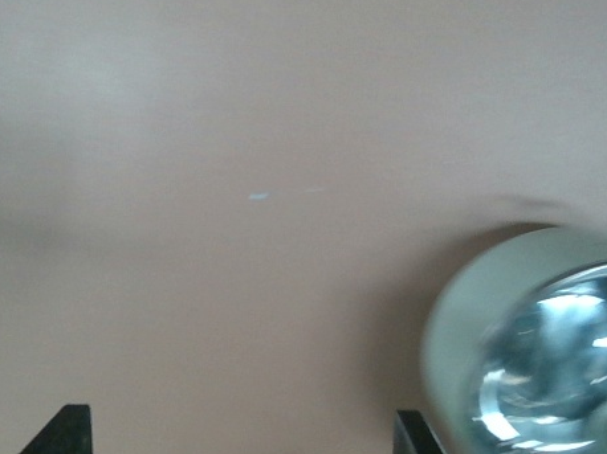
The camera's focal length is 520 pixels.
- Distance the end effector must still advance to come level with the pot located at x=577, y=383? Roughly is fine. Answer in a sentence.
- The fingertips would come level with the pot located at x=577, y=383 after a forward move of 25 cm.
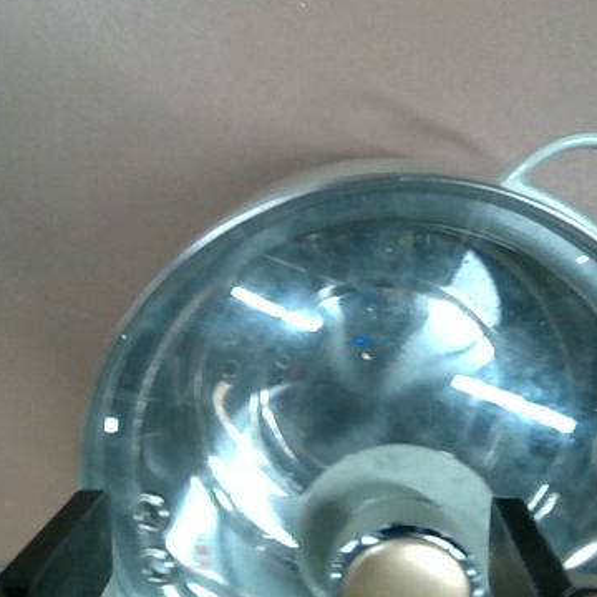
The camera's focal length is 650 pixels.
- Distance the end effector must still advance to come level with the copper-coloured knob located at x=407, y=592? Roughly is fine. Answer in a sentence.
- The fingertips would come level with the copper-coloured knob located at x=407, y=592 after a forward move of 2 cm.
